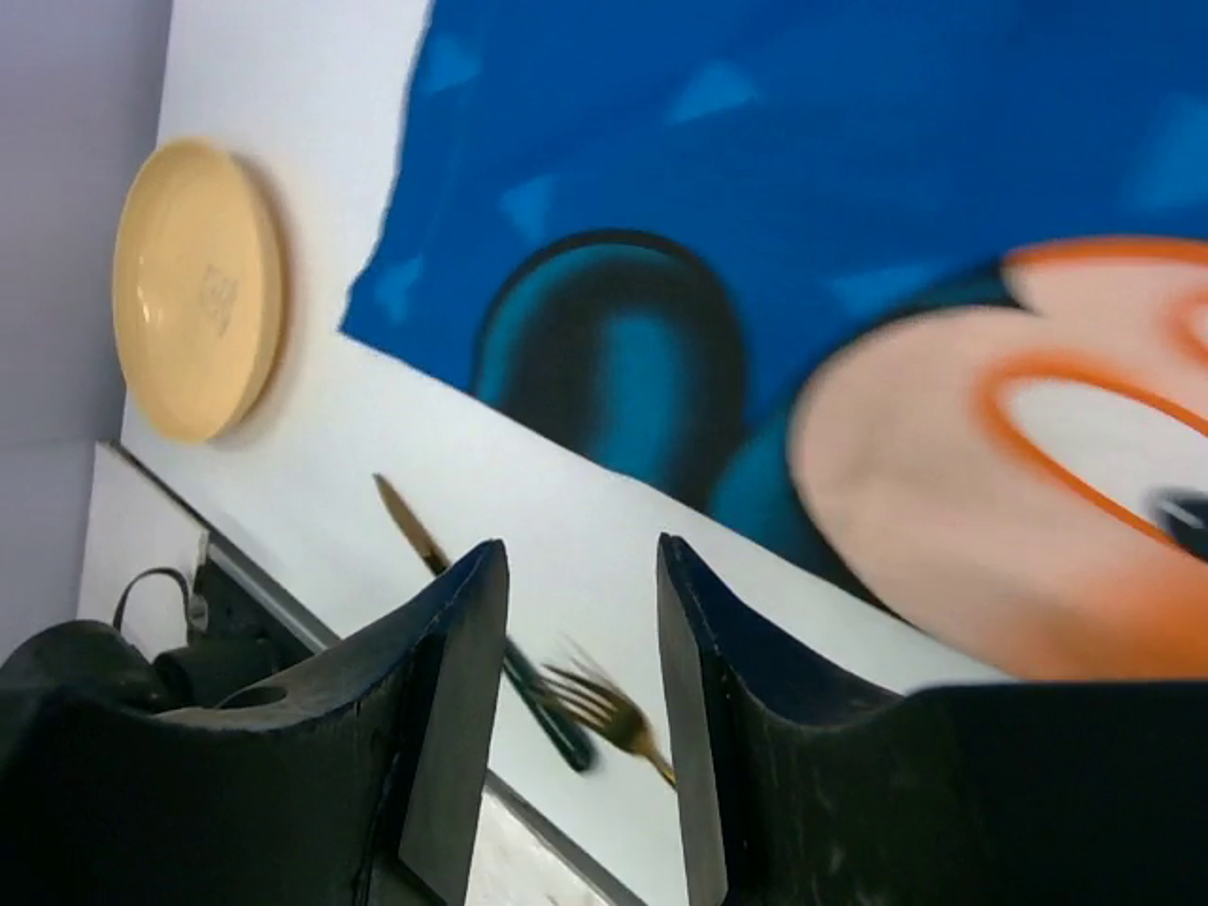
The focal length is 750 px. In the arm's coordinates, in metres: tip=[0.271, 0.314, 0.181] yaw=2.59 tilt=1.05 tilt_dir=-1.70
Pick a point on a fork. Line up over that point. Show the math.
Fork: pixel (614, 708)
Going straight down, the gripper lands at: (835, 519)
Error right in the picture ≈ -0.102 m
Error up in the picture ≈ -0.084 m
Picture right, in the arm's axes = (cos(yaw), sin(yaw)) = (cos(2.59), sin(2.59)) = (-0.852, 0.524)
Picture up, in the arm's axes = (-sin(yaw), cos(yaw)) = (-0.524, -0.852)
Move = error right · picture right + error up · picture up = -0.102 · (-0.852, 0.524) + (-0.084) · (-0.524, -0.852) = (0.131, 0.018) m
Goal = tip + move = (0.271, 0.314) + (0.131, 0.018) = (0.402, 0.332) m
Distance to move = √(0.131² + 0.018²) = 0.132 m
Lined up to begin with (within 0.02 m)? 0.132 ≥ 0.02, so no
